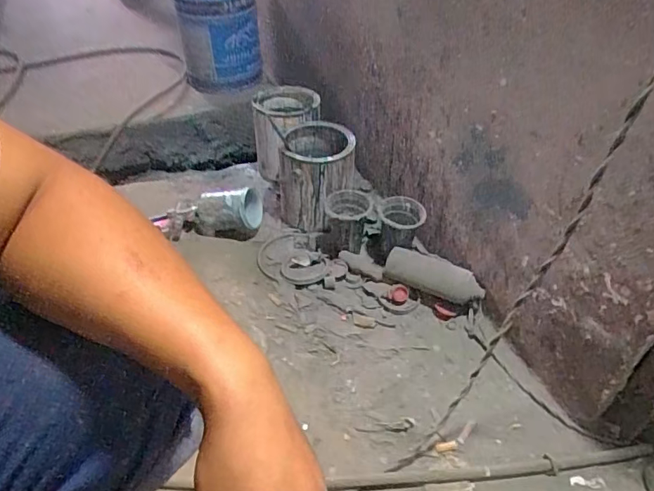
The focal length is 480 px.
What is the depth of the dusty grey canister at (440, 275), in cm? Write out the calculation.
Endpoints: (386, 258), (485, 295)
Physical size ≈ 20.5 cm
Apparent size = √((485 − 386)² + (295 − 258)²) = 106 px
Depth = focal length × physical size / apparent size = 480 × 20.5 / 106 = 92.8 cm
